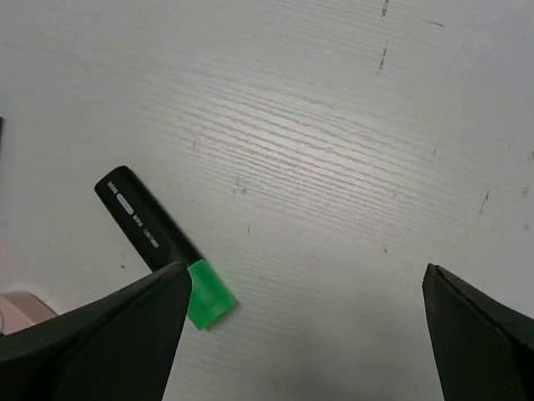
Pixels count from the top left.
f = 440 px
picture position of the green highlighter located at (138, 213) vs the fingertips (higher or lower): Higher.
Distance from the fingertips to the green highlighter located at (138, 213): 14.4 cm.
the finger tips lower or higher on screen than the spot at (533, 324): Higher.
